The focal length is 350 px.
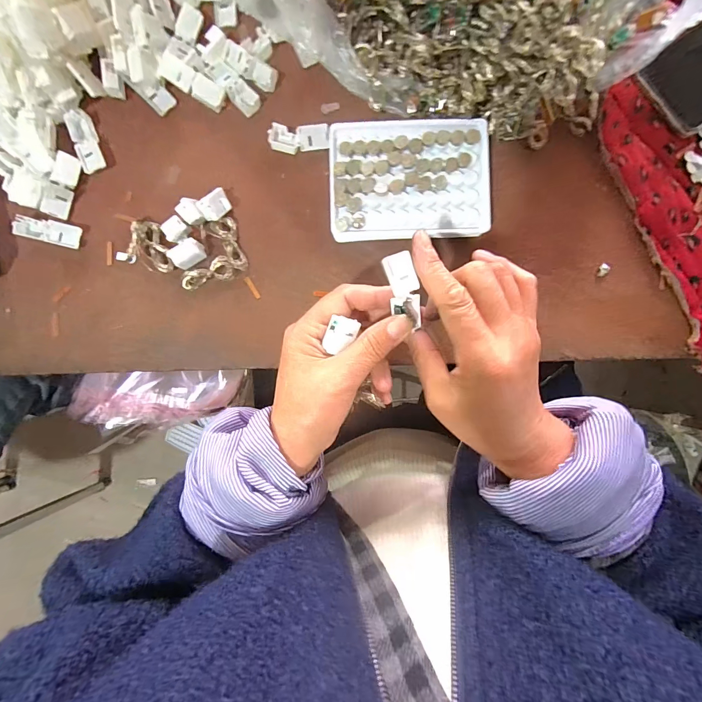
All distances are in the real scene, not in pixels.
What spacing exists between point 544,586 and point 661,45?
411mm

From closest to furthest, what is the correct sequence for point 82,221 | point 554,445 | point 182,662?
point 182,662 < point 554,445 < point 82,221

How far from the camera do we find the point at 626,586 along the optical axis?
0.231 metres

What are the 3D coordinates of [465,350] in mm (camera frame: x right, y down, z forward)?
(69, 0, 210)

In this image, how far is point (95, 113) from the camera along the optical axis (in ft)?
1.068

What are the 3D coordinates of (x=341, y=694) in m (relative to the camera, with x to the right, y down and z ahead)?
(-0.005, 0.165, 0.167)

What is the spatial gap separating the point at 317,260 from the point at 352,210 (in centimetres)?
5.7

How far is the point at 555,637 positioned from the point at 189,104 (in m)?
0.487

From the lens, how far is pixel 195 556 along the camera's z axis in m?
0.254

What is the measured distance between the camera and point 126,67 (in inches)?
12.12

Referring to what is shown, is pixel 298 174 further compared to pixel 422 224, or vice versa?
pixel 298 174

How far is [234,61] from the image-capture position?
1.061 ft

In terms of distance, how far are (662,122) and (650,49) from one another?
59 millimetres

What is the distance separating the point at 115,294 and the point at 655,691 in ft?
1.434

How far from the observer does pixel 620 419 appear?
242 millimetres

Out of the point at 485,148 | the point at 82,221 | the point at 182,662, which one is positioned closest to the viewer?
the point at 182,662

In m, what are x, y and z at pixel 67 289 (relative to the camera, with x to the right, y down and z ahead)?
(-0.266, -0.058, 0.326)

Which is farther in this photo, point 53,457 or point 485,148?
point 53,457

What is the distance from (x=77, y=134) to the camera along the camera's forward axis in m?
0.322

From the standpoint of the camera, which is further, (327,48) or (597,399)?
(327,48)

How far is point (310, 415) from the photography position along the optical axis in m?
0.233

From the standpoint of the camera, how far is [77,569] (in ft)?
0.898

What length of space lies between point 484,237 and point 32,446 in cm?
144.3
